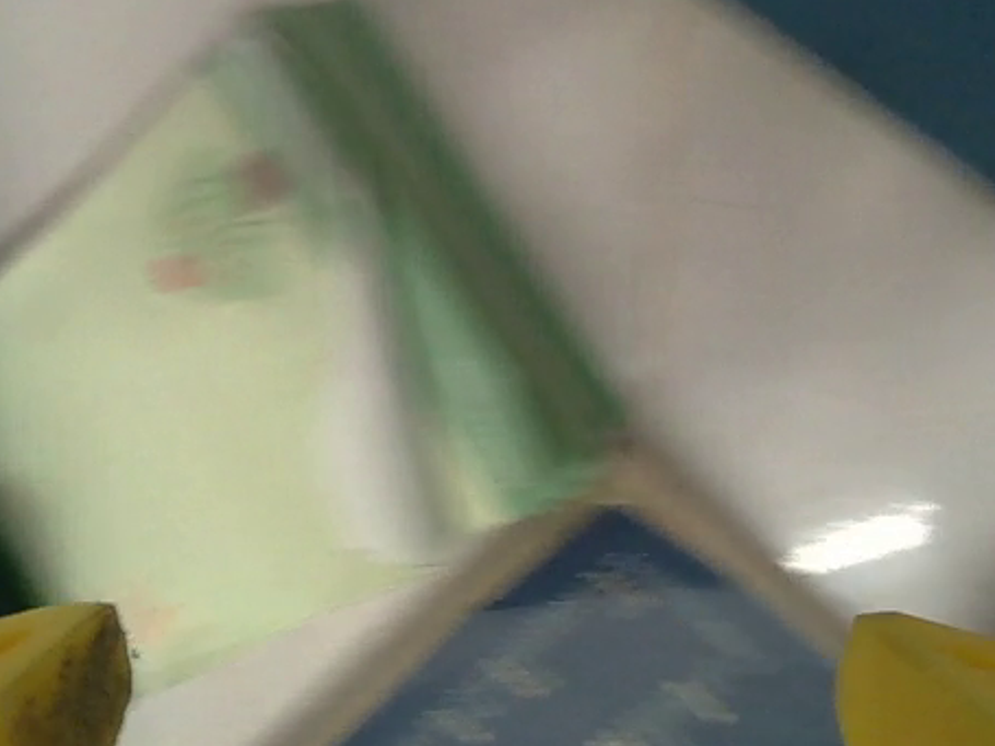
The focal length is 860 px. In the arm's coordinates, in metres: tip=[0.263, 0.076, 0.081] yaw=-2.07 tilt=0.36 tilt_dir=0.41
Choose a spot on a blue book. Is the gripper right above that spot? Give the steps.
Blue book: at (652, 716)
Spot straight below the gripper: (577, 467)
Gap right in the image ≈ 0.015 m
Gap up in the image ≈ -0.049 m
Image right, in the arm's axes = (cos(yaw), sin(yaw)) = (cos(-2.07), sin(-2.07)) = (-0.479, -0.878)
Image up, in the arm's axes = (-sin(yaw), cos(yaw)) = (0.878, -0.479)
Move = gap right × image right + gap up × image up = 0.015 × (-0.479, -0.878) + (-0.049) × (0.878, -0.479) = (-0.050, 0.010) m
Goal = tip + move = (0.263, 0.076) + (-0.050, 0.010) = (0.213, 0.086) m
Distance to move = √((-0.050)² + 0.010²) = 0.051 m
Lined up (within 0.02 m)? 0.051 ≥ 0.02, so no
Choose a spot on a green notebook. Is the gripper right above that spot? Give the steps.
Green notebook: at (215, 388)
Spot straight below the gripper: (577, 467)
Gap right in the image ≈ -0.067 m
Gap up in the image ≈ 0.009 m
Image right, in the arm's axes = (cos(yaw), sin(yaw)) = (cos(-2.07), sin(-2.07)) = (-0.479, -0.878)
Image up, in the arm's axes = (-sin(yaw), cos(yaw)) = (0.878, -0.479)
Move = gap right × image right + gap up × image up = -0.067 × (-0.479, -0.878) + 0.009 × (0.878, -0.479) = (0.040, 0.055) m
Goal = tip + move = (0.263, 0.076) + (0.040, 0.055) = (0.303, 0.131) m
Distance to move = √(0.040² + 0.055²) = 0.068 m
Lined up (within 0.02 m)? 0.068 ≥ 0.02, so no
